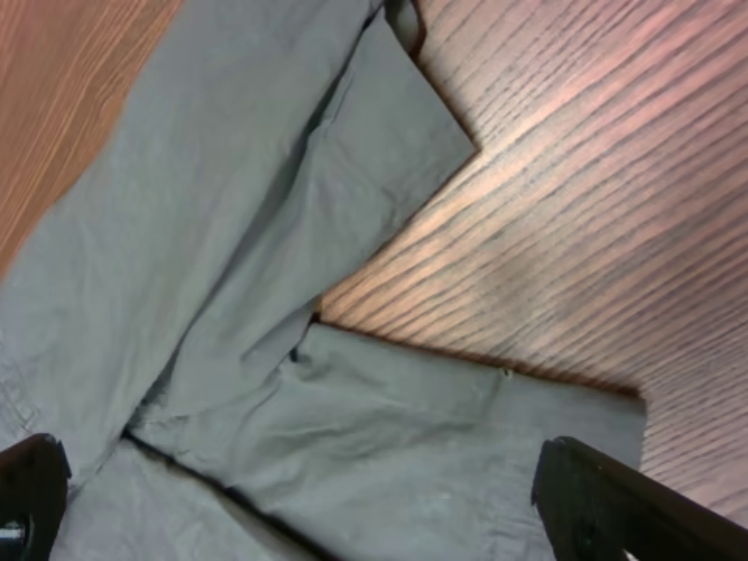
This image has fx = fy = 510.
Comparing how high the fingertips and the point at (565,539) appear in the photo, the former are higher.
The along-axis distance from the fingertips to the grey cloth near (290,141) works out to 0.214 m.
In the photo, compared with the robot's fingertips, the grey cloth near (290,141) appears higher.
